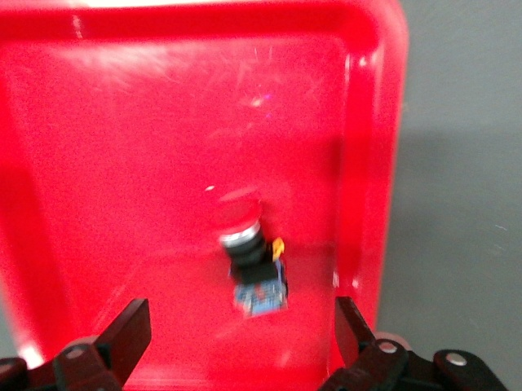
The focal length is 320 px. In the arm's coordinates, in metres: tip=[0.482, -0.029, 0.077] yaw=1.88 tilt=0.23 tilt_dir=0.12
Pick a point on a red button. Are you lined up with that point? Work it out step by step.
Red button: at (249, 265)
Where the gripper would land: (250, 270)
Error right in the image ≈ -0.001 m
Error up in the image ≈ 0.003 m
Image right, in the arm's axes = (cos(yaw), sin(yaw)) = (cos(1.88), sin(1.88)) = (-0.304, 0.953)
Image up, in the arm's axes = (-sin(yaw), cos(yaw)) = (-0.953, -0.304)
Move = error right · image right + error up · image up = -0.001 · (-0.304, 0.953) + 0.003 · (-0.953, -0.304) = (-0.003, -0.002) m
New position = tip + move = (0.482, -0.029) + (-0.003, -0.002) = (0.479, -0.031) m
Length of the move = √((-0.003)² + (-0.002)²) = 0.004 m
Lined up (within 0.02 m)? 0.004 < 0.02, so yes
